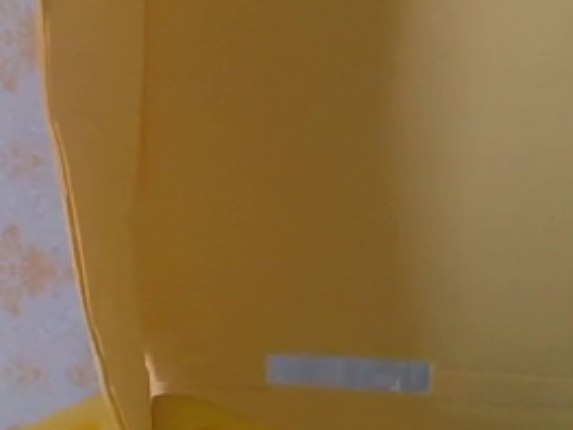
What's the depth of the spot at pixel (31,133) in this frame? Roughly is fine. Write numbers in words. forty-seven centimetres
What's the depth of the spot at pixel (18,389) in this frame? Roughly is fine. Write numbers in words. fifty-four centimetres
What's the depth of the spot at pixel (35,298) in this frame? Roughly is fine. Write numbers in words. fifty-two centimetres
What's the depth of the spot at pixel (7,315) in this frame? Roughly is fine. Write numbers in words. fifty-two centimetres
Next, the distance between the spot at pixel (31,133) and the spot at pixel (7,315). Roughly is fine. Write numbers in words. twelve centimetres
